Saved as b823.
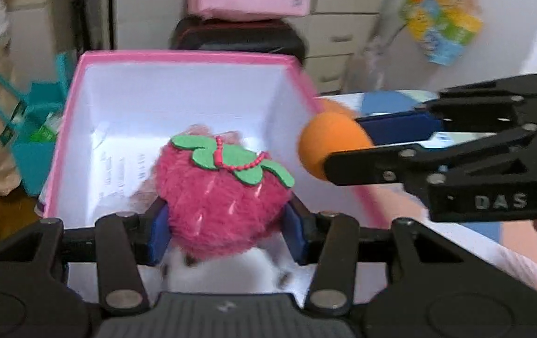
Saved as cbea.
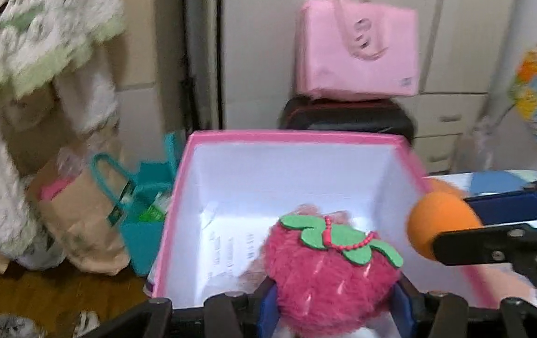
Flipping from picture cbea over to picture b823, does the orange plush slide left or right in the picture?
left
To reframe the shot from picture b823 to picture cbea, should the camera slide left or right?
left
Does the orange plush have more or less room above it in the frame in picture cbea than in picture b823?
more
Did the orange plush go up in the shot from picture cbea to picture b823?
yes
